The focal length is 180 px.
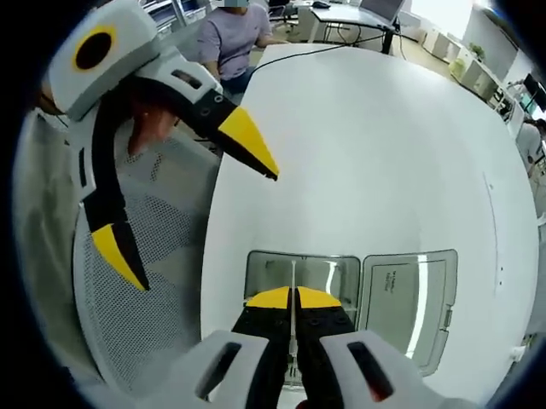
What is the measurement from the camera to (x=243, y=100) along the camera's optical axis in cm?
31.5

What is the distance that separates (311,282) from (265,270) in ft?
0.191

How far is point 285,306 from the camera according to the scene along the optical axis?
0.263ft

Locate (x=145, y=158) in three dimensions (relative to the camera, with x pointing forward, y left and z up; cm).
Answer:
(16.8, 17.7, 6.1)

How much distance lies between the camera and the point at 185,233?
0.229 meters

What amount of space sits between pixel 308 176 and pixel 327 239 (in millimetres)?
89

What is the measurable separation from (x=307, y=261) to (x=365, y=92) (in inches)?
14.01

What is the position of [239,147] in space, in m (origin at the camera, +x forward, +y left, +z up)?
(0.097, 0.027, 0.035)

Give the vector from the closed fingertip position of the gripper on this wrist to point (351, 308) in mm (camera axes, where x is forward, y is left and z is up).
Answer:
(26, -54, -46)

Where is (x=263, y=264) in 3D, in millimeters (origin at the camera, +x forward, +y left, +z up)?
(214, 29, -71)

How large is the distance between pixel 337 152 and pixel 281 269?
0.187 metres

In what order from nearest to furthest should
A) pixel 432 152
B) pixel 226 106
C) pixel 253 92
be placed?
pixel 226 106 → pixel 432 152 → pixel 253 92

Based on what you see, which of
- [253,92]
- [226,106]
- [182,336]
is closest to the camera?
[226,106]

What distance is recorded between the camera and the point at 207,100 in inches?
3.39

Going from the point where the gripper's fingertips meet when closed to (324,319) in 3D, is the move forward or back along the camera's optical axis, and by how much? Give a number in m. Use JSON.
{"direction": "back", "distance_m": 0.059}

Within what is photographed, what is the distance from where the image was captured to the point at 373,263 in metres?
0.166

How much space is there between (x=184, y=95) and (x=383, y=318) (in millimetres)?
257

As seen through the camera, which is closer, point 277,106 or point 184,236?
point 184,236

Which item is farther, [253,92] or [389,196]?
[253,92]

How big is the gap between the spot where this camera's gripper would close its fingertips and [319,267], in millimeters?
86

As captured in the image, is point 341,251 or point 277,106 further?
point 277,106

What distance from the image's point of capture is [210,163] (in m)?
0.260

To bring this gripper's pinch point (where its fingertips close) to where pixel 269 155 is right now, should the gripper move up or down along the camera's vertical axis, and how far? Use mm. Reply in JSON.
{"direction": "up", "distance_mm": 86}

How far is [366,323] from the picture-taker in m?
0.150

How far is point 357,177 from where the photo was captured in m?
0.241

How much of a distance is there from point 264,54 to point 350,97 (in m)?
0.317

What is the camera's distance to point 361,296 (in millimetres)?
154
